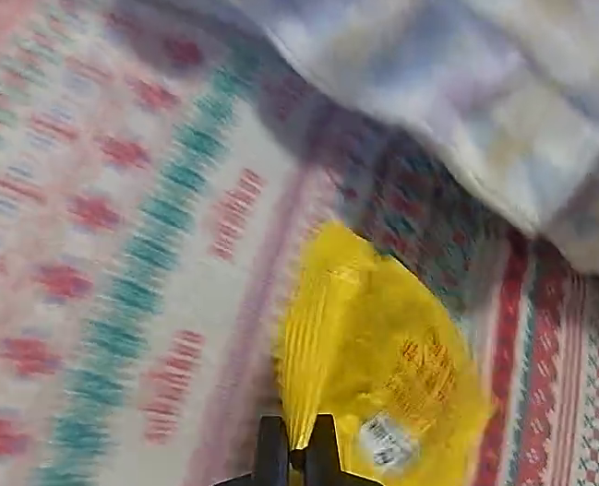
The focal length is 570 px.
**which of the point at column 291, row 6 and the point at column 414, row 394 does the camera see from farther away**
the point at column 291, row 6

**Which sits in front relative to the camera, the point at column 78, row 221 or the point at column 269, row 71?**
the point at column 78, row 221

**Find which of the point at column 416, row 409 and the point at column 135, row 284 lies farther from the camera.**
the point at column 135, row 284

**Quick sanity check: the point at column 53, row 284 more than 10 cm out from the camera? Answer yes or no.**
yes

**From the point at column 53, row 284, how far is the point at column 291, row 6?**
13.4 cm

